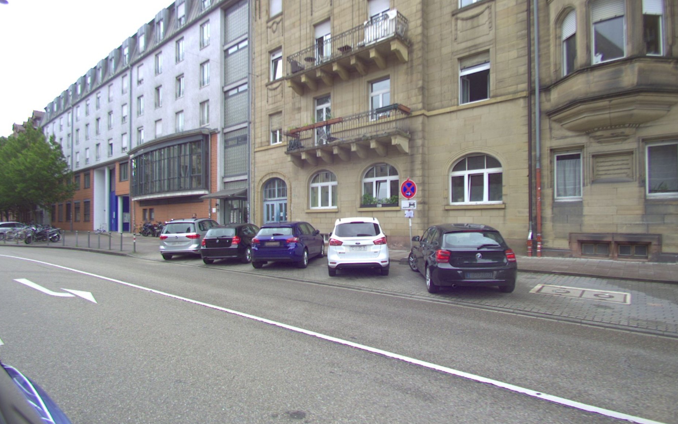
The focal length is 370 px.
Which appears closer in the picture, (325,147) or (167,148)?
(325,147)

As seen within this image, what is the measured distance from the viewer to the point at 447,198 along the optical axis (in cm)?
1435

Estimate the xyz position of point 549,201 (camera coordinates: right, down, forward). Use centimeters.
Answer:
(685, -34, 1218)

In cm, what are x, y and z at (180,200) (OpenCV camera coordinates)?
(-1210, -85, 2771)

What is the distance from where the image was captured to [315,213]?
59.6 ft

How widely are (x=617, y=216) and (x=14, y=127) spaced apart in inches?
3667

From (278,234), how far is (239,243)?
2072mm

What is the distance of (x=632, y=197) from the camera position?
1087 cm

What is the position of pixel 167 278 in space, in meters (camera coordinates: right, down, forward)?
(-4.82, 1.80, 10.17)

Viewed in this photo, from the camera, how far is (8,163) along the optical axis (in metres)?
43.0

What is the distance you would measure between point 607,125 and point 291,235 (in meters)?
9.89

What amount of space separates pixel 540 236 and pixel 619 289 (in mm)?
4489

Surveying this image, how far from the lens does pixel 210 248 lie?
502 inches

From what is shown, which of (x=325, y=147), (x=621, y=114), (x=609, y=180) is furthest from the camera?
(x=325, y=147)

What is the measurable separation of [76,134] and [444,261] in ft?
171

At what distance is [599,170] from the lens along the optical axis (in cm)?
1152

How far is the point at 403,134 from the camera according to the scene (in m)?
14.5

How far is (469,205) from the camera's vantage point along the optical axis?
1381 centimetres

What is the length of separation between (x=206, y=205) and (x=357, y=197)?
13.3 m

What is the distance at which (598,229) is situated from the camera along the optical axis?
1135 cm

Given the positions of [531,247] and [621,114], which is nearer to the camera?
[621,114]

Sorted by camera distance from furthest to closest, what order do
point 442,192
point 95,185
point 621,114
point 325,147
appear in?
point 95,185, point 325,147, point 442,192, point 621,114

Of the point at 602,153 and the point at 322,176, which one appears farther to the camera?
the point at 322,176
